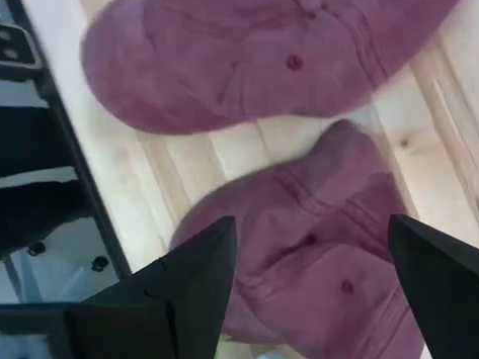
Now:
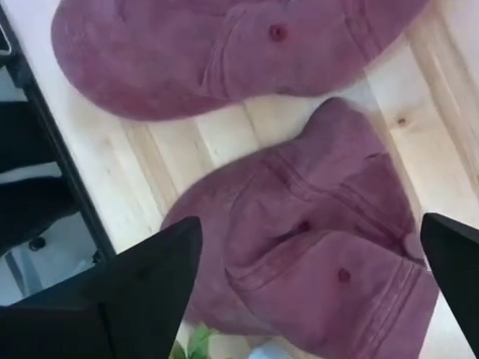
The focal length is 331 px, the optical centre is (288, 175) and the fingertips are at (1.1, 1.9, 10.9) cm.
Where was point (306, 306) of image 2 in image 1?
[311, 316]
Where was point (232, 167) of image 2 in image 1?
[244, 181]
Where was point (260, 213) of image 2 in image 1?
[271, 225]
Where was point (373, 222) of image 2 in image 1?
[375, 237]
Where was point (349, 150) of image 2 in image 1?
[355, 169]
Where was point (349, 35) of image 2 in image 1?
[359, 66]
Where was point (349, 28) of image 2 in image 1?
[360, 60]
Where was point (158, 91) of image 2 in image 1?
[177, 107]
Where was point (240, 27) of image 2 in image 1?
[260, 56]
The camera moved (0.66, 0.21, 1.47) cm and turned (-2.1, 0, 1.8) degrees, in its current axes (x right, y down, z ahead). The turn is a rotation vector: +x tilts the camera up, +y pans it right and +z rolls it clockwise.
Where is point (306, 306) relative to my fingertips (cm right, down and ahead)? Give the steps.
Same point in image 1: (311, 316)
Lens distortion: small
With the camera's turn undone = (311, 316) rotated by (2.1, 0, -1.8) degrees = (315, 301)
Shift in x = 315 - 306 = 9 px, too small to triangulate
Depth by eye ≈ 19.8 cm
Right of the camera = (x - centre x) × depth / focal length = (306 - 288) × 19.8 / 331 = 1.1 cm
Down from the camera = (y - centre y) × depth / focal length = (306 - 175) × 19.8 / 331 = 7.8 cm
From the fingertips = (right, down, depth) - fingertips = (1.1, 7.8, 19.8) - (1.1, 1.9, 10.9) = (0.0, 5.9, 8.9) cm
If I closed now, would that point be between the fingertips? no
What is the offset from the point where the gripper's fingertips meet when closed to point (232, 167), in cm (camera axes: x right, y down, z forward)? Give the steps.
Same point in image 1: (244, 181)
Lens distortion: small
With the camera's turn undone = (244, 181) rotated by (2.1, 0, -1.8) degrees = (244, 170)
Shift in x = 244 - 232 = 12 px
Pixels from centre = 244 - 288 = -44 px
Depth = (focal length × move right - pixels from centre × move ahead) / shift = (331 × 0.66 - (-44) × 1.47) / 12 = (218.46 - (-64.68)) / 12 = 283.14 / 12 = 23.6 cm
Right of the camera = (x - centre x) × depth / focal length = (232 - 288) × 23.6 / 331 = -4.0 cm
Down from the camera = (y - centre y) × depth / focal length = (167 - 175) × 23.6 / 331 = -0.6 cm
From the fingertips = (right, down, depth) - fingertips = (-4.0, -0.6, 23.6) - (1.1, 1.9, 10.9) = (-5.1, -2.5, 12.7) cm
If I closed now, would that point be between the fingertips? no
